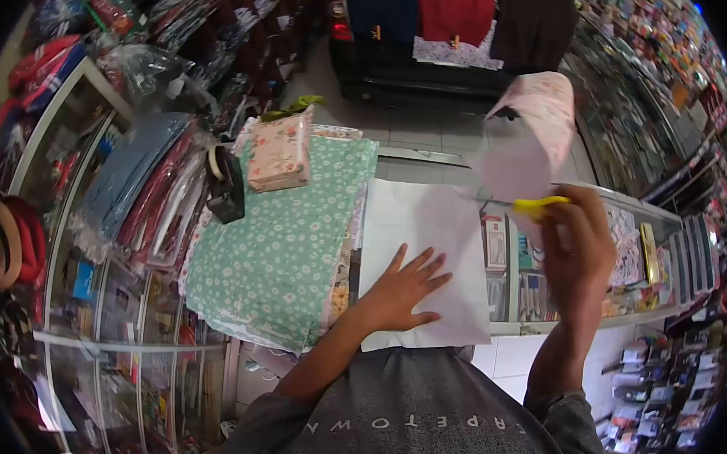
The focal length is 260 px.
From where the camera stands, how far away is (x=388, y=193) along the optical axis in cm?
51.8

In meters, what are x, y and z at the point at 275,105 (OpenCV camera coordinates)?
(-0.642, -0.887, 1.672)

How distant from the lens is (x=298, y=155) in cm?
49.0

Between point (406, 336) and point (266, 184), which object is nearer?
point (406, 336)

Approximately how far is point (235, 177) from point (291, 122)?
0.171m

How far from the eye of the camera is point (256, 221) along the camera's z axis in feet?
1.680

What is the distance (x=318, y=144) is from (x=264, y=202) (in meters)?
0.180

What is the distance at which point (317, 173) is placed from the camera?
542 mm

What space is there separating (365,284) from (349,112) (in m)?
1.639

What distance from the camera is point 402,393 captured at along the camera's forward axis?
28.3cm

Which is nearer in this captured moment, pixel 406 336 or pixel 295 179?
pixel 406 336

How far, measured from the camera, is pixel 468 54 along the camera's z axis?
1061 millimetres

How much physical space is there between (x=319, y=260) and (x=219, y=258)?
217mm

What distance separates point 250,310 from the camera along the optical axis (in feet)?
1.479

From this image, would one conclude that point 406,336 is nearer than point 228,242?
Yes

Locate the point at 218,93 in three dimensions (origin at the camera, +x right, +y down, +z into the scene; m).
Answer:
(-0.763, -0.707, 1.079)

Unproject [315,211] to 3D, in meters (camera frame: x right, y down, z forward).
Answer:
(-0.095, -0.031, 0.507)

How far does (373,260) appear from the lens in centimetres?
46.7

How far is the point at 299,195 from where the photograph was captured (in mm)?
527

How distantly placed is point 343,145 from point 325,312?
0.355 m

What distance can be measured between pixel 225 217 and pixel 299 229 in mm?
164
